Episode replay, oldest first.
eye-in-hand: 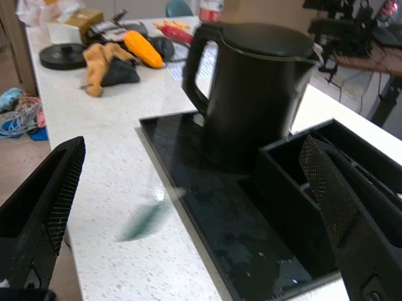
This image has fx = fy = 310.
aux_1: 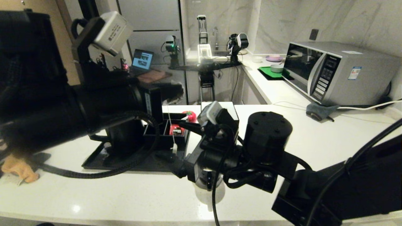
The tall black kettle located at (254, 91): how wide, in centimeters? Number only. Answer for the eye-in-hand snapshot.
21.0
